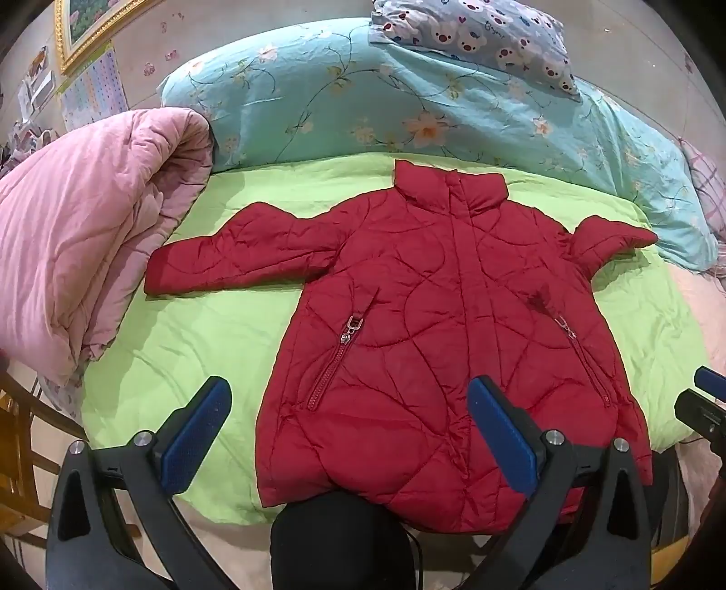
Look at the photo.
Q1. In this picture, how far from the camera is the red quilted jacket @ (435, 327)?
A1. Estimated at 35.7 cm.

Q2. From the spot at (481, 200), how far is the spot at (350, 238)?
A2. roughly 29.1 cm

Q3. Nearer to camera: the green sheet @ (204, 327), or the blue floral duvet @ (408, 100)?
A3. The green sheet is closer to the camera.

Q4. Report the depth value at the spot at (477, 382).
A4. Looks like 10.0 cm.

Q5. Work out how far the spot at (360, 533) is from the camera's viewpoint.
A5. Roughly 18.1 cm.

